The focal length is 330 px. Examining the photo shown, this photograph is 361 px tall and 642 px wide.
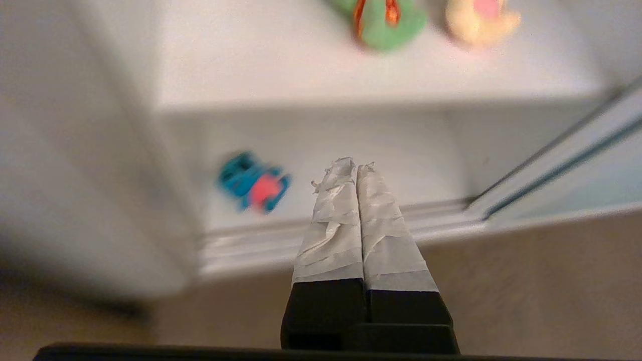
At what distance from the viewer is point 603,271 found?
1.00 metres

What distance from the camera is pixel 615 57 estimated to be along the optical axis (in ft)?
1.84

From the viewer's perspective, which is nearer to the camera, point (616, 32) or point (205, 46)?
point (205, 46)

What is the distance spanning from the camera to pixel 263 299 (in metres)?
0.79

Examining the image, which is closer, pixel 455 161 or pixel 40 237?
pixel 40 237

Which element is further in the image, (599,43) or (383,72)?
(599,43)

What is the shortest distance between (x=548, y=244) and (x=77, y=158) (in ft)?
3.88

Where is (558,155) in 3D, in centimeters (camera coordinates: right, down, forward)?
(46.9, -5.8, 64.0)

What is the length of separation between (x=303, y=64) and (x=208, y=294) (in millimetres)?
587

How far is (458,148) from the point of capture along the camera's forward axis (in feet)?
3.25

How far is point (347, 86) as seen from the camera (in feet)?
1.44

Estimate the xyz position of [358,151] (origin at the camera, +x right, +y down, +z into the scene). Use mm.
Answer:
(105, -97, 934)

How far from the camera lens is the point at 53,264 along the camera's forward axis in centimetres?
43.5

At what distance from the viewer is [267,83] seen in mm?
418

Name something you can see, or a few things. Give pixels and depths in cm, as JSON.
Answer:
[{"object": "blue toy", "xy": [253, 182], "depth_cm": 75.3}, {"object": "green toy", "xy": [385, 22], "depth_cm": 45.2}]

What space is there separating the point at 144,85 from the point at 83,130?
0.11m

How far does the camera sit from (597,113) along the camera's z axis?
551 millimetres

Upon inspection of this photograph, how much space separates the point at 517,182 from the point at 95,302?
924mm
